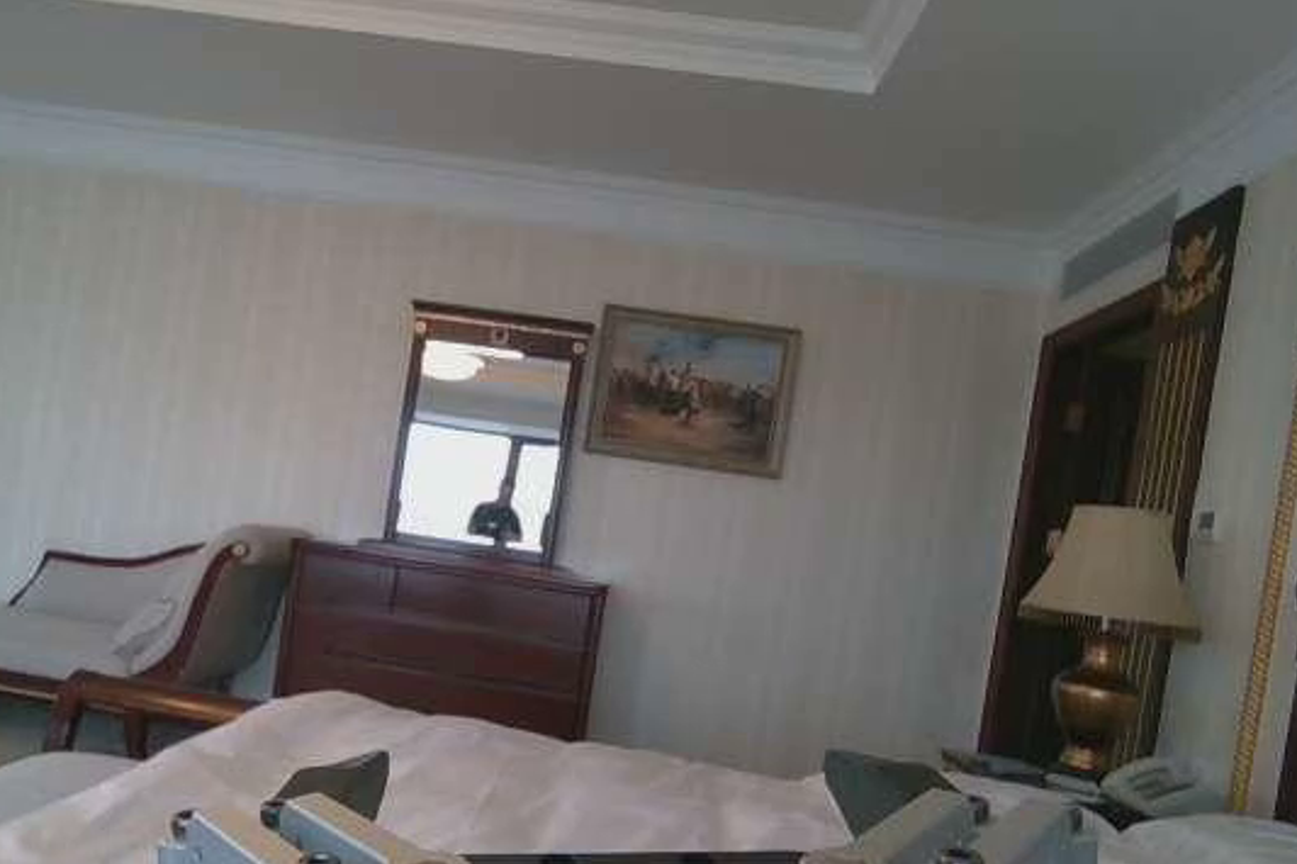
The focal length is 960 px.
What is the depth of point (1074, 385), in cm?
347.6
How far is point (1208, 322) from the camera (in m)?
2.534
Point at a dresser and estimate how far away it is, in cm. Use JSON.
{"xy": [485, 636], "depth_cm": 331.8}
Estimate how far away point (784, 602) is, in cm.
371.1
